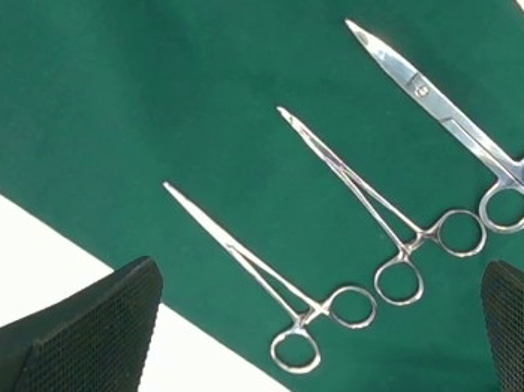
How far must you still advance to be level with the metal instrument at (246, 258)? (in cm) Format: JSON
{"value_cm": 8.3}
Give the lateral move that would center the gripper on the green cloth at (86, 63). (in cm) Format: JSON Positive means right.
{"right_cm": -10.1}
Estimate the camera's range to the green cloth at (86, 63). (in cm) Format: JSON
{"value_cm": 24.9}
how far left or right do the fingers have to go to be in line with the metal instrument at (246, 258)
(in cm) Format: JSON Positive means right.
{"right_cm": -3.8}
